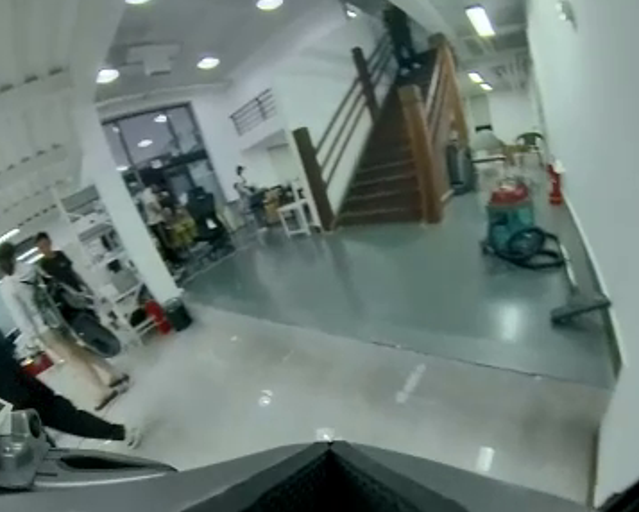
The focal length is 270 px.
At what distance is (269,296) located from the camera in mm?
2096

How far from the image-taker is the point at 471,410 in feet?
3.04

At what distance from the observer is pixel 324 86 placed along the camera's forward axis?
3.75 m

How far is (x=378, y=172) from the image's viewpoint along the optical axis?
3.71m

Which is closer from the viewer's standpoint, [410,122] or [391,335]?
[391,335]

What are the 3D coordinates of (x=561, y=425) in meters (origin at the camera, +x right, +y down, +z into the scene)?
(0.912, 0.587, 0.660)

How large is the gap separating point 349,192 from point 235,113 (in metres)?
3.12

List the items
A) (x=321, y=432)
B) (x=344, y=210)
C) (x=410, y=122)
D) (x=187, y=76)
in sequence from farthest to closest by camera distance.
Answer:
(x=187, y=76)
(x=344, y=210)
(x=410, y=122)
(x=321, y=432)

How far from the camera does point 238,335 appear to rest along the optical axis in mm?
2204

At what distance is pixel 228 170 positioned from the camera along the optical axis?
5433 mm

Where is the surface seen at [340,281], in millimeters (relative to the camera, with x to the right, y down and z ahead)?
(154, 183, 1925)

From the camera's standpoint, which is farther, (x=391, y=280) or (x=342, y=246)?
(x=342, y=246)

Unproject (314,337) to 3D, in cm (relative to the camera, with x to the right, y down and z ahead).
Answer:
(-3.2, 45.0, 145.3)

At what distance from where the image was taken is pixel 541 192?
263.4cm

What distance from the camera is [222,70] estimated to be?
184.61 inches

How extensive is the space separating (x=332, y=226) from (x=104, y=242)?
116.54 inches

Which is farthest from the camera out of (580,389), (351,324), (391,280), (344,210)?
(344,210)

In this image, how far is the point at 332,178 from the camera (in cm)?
367.7

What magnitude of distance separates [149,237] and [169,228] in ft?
6.37

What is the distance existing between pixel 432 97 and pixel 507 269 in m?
2.31

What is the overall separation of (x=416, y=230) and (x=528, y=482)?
225.4 cm

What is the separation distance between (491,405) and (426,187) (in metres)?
2.13

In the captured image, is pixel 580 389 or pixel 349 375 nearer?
pixel 580 389
